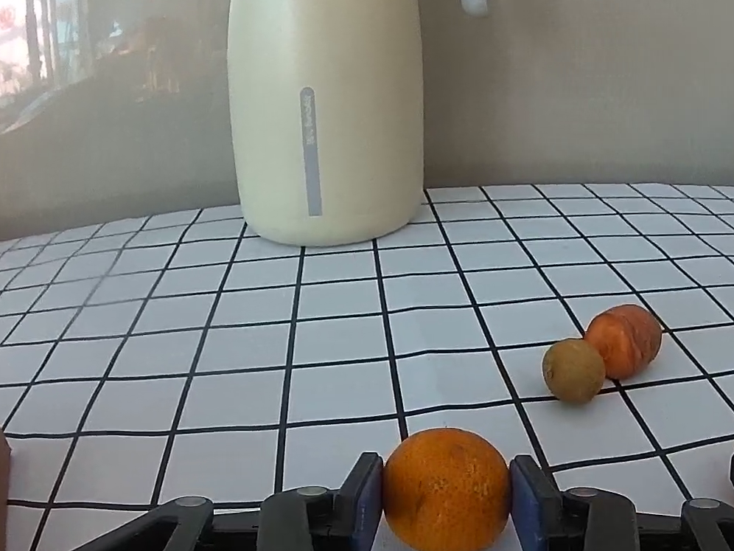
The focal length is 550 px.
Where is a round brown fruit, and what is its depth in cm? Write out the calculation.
Position in the image: (574, 369)
Edges: (559, 342), (589, 401)
Apparent span = √((589 - 559)² + (401 - 342)²) = 66 px
Physical span ≈ 2.6 cm
Distance from the camera = focal length · physical span / apparent span = 550 · 2.6 / 66 = 21.7 cm
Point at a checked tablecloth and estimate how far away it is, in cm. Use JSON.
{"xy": [302, 343], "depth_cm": 25.5}
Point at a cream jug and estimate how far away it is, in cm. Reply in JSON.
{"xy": [328, 68], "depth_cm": 28.5}
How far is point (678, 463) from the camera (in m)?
0.189
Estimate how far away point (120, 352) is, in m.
0.244
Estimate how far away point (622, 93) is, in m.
0.454
